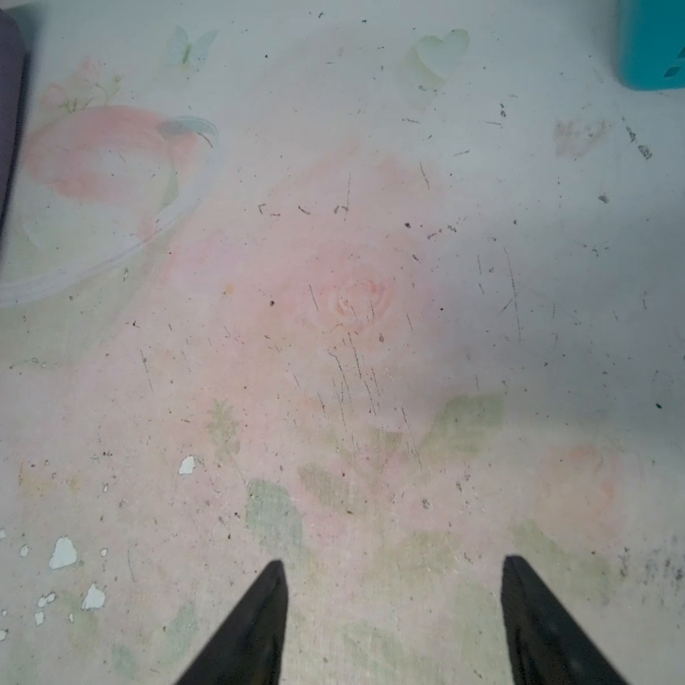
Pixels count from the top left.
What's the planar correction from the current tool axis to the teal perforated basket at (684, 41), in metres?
0.132 metres to the right / 0.128 metres up.

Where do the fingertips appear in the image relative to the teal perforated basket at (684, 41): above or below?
Below.

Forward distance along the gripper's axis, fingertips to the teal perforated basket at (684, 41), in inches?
~6.0 inches.

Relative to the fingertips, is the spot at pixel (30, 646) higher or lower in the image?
Lower.

